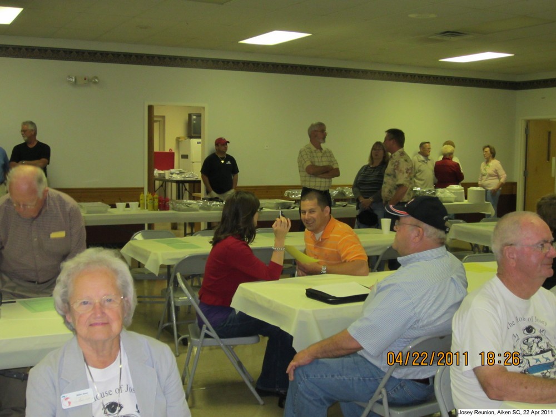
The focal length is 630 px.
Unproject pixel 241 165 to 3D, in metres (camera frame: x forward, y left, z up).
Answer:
(10.44, 0.61, 0.71)

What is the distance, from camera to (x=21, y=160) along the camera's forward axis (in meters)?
8.52

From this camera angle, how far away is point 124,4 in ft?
22.1

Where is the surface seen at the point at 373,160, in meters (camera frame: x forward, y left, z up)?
(7.48, -1.14, 0.57)

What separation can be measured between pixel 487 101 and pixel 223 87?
5.81m

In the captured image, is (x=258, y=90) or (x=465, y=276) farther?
(x=258, y=90)

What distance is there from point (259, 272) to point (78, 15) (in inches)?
200

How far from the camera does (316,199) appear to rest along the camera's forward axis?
12.8 feet

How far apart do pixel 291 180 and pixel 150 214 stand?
4134mm

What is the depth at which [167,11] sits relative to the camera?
7.09 m

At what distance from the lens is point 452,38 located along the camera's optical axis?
8445mm

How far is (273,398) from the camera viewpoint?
3752mm

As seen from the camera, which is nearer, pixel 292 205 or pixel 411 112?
pixel 292 205

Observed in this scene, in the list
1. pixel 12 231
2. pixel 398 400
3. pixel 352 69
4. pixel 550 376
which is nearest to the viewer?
pixel 550 376

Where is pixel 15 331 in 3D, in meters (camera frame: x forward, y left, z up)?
(2.54, 1.06, -0.50)

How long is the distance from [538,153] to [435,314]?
11825mm

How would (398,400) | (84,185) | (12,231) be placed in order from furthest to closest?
(84,185)
(12,231)
(398,400)

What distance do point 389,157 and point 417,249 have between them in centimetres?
496

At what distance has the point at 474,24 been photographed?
299 inches

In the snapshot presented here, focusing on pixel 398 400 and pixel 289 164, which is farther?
pixel 289 164

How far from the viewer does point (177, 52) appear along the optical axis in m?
9.80

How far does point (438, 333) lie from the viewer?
2.53 meters

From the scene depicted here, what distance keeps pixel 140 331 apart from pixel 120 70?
5489 millimetres
